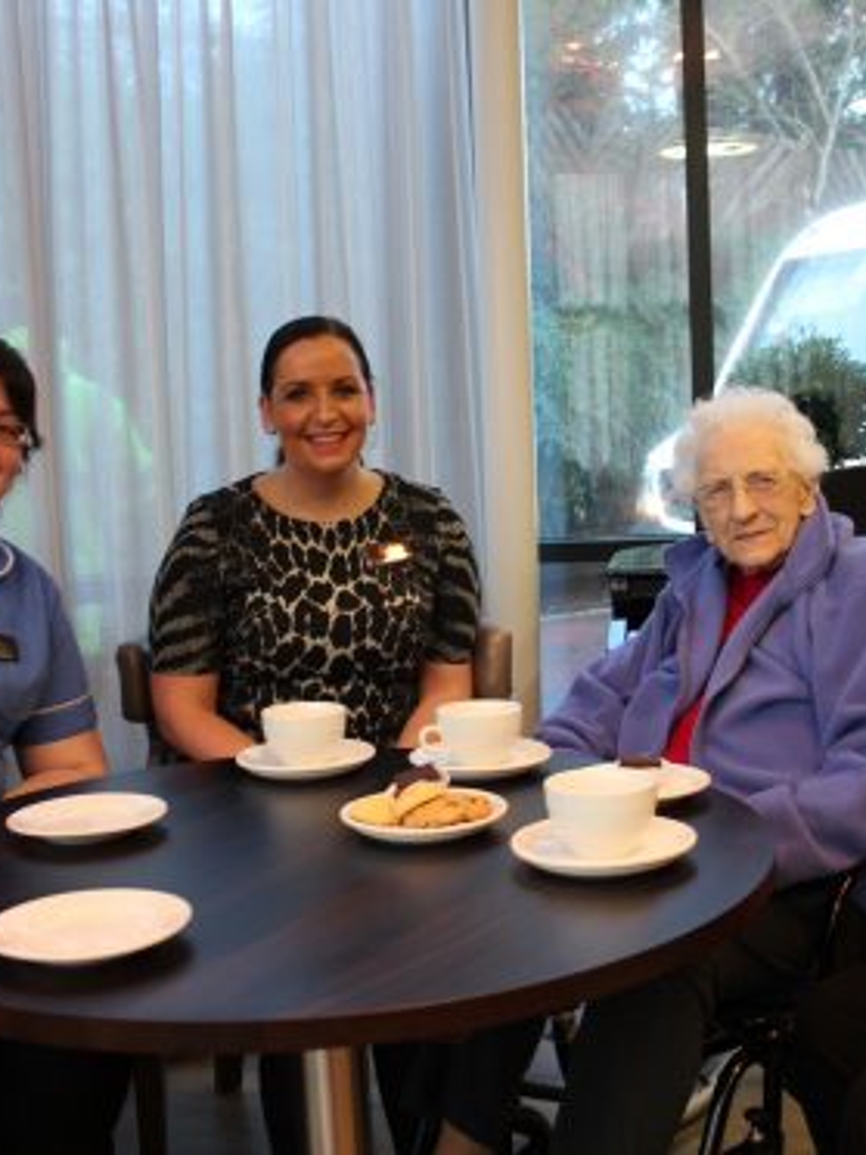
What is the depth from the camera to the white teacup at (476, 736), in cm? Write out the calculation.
Edge pixels: (419, 733), (521, 733)
Physical size across the view: about 12.5 cm
Size in the image = 521 - 419 = 102 px
Focal length: about 1390 px
Depth = focal length * physical size / size in the image = 1390 * 12.5 / 102 = 170.3 cm
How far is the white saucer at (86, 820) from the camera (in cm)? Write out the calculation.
Edge pixels: (7, 827), (168, 808)
Physical size across the view: about 18.0 cm
Size in the image = sqrt((168 - 7)^2 + (827 - 808)^2) = 162 px
Depth = focal length * physical size / size in the image = 1390 * 18.0 / 162 = 154.4 cm
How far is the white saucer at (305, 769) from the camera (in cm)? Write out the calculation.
Edge pixels: (234, 762), (376, 754)
Physical size across the view: about 18.1 cm
Size in the image = sqrt((376 - 234)^2 + (762 - 754)^2) = 142 px
Depth = focal length * physical size / size in the image = 1390 * 18.1 / 142 = 177.2 cm
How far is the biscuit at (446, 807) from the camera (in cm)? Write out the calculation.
Edge pixels: (400, 819), (491, 803)
Physical size across the view: about 9.8 cm
Size in the image = sqrt((491 - 400)^2 + (819 - 803)^2) = 92 px
Depth = focal length * physical size / size in the image = 1390 * 9.8 / 92 = 148.1 cm
